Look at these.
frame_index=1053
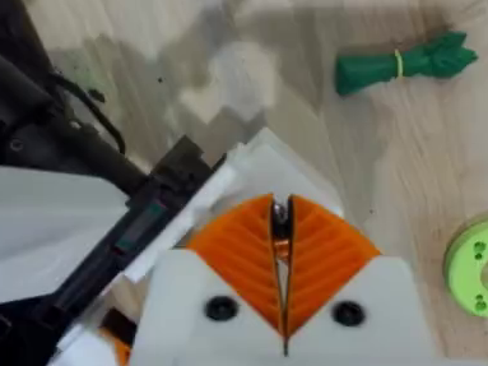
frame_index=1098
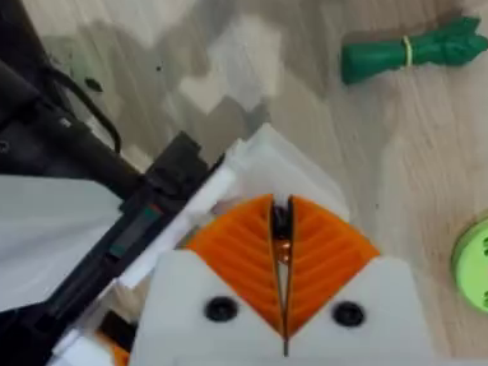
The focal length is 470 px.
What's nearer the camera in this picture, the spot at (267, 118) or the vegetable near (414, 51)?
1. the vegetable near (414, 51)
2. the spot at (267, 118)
1.
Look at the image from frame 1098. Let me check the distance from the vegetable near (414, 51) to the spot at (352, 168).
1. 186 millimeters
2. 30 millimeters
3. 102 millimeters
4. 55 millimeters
3.
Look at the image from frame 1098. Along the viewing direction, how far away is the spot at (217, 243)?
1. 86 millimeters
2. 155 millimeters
2.
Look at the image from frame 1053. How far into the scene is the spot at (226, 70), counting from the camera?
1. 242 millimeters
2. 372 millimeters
2.
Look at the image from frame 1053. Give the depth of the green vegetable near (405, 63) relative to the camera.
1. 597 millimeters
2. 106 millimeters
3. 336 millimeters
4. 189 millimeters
3.
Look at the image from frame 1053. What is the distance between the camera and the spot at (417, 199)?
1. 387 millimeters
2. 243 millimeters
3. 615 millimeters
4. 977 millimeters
1.
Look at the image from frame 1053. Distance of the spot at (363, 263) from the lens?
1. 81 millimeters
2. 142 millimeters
2.
